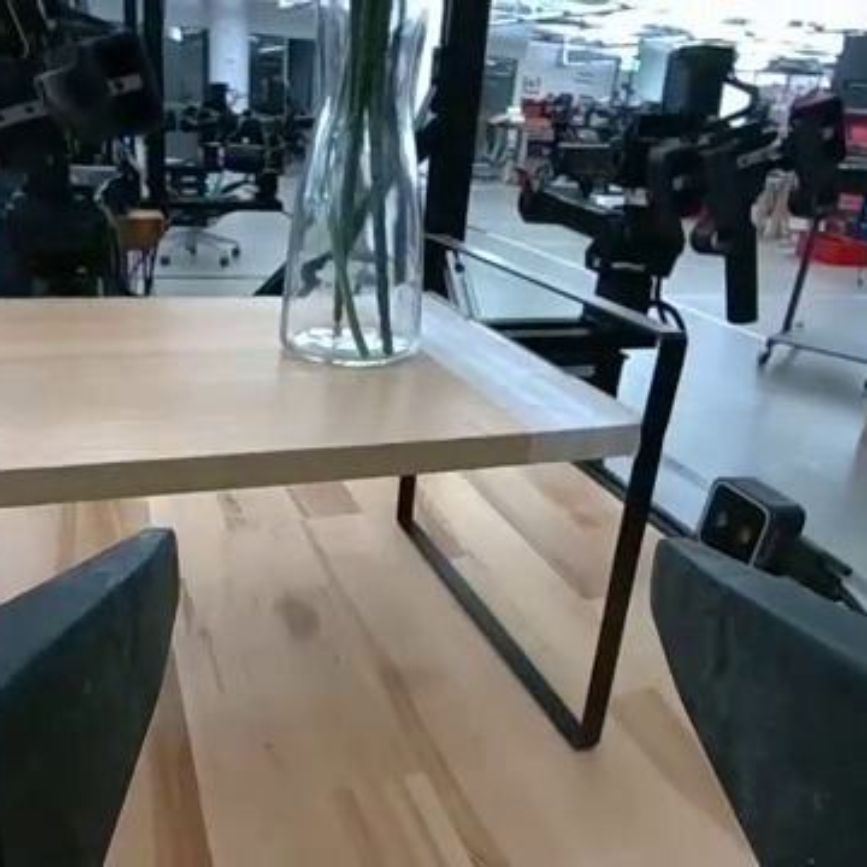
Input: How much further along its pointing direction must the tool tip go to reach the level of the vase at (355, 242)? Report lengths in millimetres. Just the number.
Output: 212
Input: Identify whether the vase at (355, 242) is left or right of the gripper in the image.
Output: left
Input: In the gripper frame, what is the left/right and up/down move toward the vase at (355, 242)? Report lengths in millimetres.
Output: left 11, up 24
